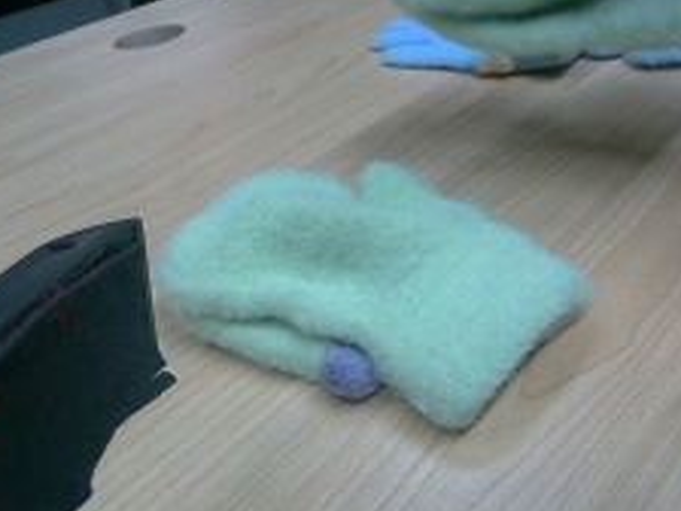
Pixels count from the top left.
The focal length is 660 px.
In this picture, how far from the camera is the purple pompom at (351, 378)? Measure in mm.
About 164 mm.

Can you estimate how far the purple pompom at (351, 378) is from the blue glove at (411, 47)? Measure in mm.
They're about 243 mm apart.

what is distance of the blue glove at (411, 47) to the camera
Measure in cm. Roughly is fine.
It's 36 cm away.

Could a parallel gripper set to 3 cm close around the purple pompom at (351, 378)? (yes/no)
yes

